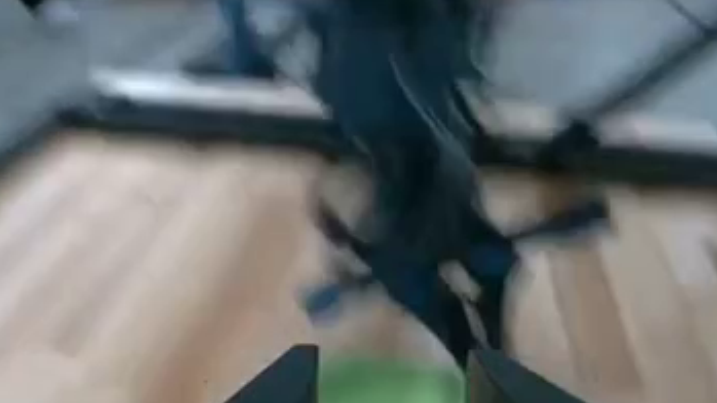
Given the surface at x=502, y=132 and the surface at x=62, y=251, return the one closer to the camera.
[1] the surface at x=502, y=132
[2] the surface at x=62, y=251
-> 2
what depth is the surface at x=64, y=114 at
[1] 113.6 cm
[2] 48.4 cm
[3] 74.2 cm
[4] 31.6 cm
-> 3
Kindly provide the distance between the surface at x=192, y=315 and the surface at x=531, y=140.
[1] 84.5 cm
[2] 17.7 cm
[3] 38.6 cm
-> 3
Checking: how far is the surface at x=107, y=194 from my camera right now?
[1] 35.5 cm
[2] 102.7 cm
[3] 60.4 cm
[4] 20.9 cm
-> 3
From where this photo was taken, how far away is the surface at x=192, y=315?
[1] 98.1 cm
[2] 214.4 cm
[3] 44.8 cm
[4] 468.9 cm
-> 3
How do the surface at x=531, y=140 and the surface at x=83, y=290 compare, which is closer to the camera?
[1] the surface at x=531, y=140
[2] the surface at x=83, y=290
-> 2
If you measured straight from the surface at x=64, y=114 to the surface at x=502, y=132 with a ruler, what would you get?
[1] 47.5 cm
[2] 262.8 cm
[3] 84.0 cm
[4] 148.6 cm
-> 1
